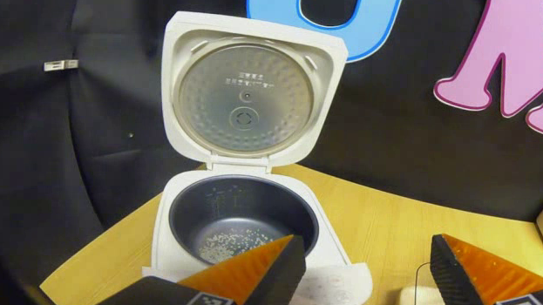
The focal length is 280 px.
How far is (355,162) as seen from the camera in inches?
24.86

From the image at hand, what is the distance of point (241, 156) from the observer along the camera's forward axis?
44.1 cm

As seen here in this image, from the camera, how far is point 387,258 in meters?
0.491

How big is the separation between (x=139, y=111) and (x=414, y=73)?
69.1cm

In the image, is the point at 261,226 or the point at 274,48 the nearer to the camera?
the point at 274,48

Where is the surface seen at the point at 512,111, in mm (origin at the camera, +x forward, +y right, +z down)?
(372, 442, -76)

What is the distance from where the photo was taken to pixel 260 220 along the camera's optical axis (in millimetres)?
475

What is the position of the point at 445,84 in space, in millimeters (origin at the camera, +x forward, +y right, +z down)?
(407, 302, -135)

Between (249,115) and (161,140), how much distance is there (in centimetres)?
47.9

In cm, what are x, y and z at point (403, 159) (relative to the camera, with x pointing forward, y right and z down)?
(56.7, 28.9, 2.4)

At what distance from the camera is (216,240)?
0.440 m

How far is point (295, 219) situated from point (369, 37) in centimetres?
36.2

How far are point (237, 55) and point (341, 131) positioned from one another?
33.3 centimetres

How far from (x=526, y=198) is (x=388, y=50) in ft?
1.859

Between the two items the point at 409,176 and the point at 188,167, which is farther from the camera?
the point at 188,167

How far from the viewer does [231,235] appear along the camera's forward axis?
1.482 ft

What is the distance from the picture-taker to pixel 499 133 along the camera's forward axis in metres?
0.417

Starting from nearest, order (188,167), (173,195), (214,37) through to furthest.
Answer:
(214,37) → (173,195) → (188,167)

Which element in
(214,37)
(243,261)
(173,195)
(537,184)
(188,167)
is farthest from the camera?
(188,167)

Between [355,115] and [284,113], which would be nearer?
[284,113]

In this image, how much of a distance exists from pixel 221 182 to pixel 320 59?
0.833ft

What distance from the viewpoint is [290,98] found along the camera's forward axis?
1.258 feet

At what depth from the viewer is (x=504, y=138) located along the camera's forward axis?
419 mm
